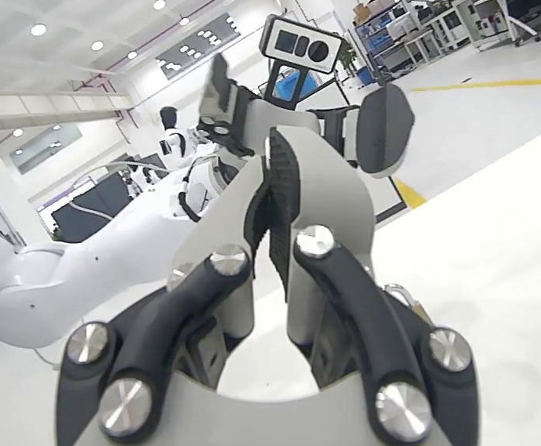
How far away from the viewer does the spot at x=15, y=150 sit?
approx. 5.362 m

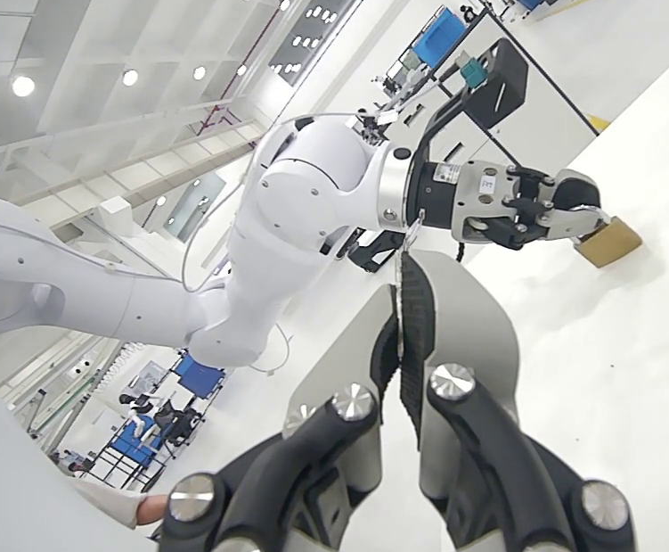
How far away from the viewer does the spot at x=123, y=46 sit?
approx. 4.227 m

